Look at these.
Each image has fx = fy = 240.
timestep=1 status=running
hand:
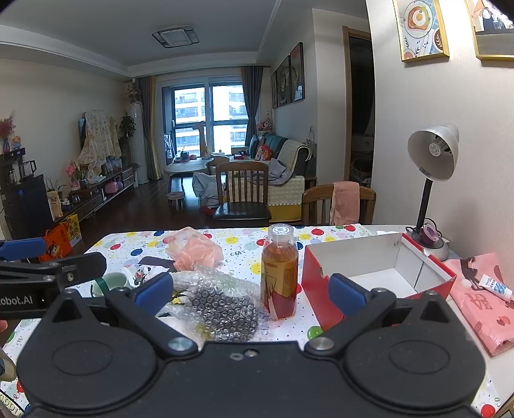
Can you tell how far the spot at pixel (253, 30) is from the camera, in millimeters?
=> Around 2680 millimetres.
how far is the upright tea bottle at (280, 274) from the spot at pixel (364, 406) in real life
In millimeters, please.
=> Around 365 millimetres.
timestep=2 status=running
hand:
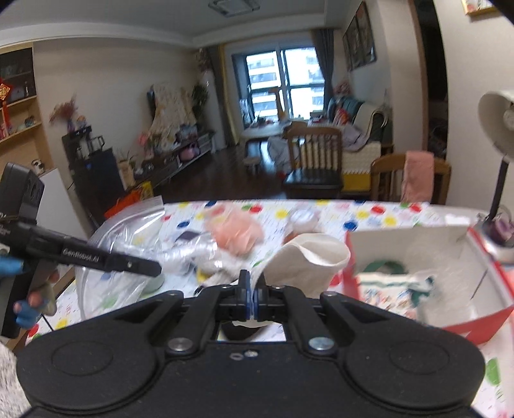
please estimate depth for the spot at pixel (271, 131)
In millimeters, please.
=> Around 3433 millimetres.
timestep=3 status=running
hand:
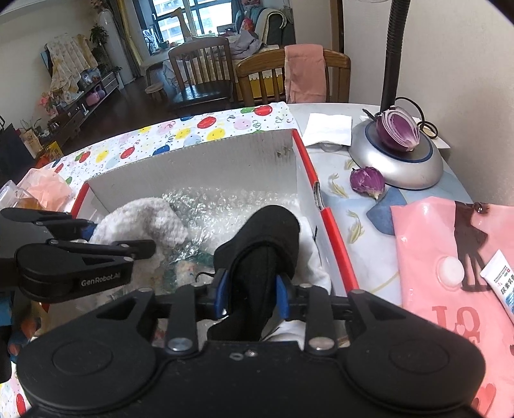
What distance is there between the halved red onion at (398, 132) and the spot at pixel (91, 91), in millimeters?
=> Around 4135 millimetres.
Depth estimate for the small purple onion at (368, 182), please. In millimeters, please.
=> Around 293 millimetres.
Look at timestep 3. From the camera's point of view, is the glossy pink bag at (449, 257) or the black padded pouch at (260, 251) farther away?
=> The glossy pink bag.
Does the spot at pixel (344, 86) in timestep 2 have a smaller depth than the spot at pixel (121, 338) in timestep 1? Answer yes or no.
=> No.
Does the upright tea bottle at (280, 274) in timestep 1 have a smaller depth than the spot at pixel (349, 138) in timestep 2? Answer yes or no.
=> Yes.
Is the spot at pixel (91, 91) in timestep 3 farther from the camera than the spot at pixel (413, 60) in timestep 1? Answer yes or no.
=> Yes.
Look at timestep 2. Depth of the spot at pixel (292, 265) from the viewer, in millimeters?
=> Around 132 millimetres.
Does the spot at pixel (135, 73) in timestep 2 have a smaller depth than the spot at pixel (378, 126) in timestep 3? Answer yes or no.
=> No.
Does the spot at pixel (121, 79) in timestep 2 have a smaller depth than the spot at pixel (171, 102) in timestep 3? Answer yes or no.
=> No.
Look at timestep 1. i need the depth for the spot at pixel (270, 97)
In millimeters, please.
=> Around 4349 millimetres.
